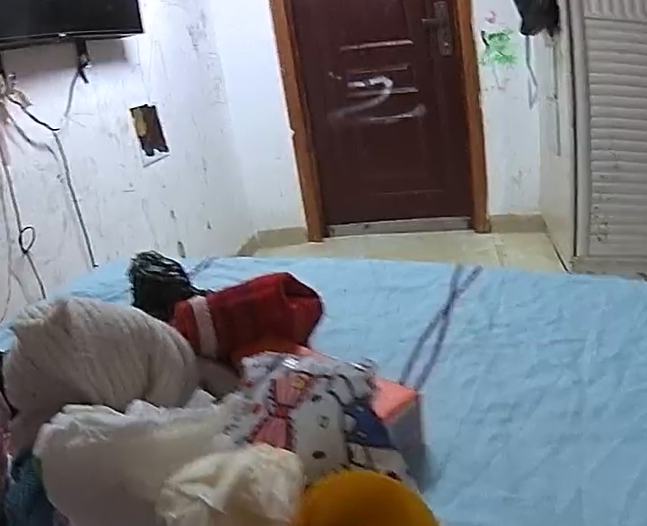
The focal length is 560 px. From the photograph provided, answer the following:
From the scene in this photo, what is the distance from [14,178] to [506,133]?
6.802ft

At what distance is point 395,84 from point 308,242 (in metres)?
0.901

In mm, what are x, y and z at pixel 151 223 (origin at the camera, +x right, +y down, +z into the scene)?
(-595, -155, 1909)

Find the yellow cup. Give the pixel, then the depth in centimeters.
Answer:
(369, 519), 14.4 centimeters

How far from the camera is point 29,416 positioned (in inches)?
7.64

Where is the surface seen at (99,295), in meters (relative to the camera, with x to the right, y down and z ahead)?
(-0.176, 0.018, 0.419)

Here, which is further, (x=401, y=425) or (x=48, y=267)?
(x=48, y=267)

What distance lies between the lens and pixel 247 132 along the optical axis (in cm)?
272.2

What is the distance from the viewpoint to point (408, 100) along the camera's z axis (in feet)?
8.474

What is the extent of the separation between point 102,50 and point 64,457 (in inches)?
70.98

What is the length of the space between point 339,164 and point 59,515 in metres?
2.662

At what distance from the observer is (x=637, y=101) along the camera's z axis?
5.866 ft

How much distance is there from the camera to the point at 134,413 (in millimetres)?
161

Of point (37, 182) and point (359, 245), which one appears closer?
point (37, 182)

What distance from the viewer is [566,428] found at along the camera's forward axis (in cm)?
20.4

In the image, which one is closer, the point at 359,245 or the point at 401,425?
the point at 401,425

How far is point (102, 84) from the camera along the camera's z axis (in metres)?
1.644

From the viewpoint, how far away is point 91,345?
18.5 cm
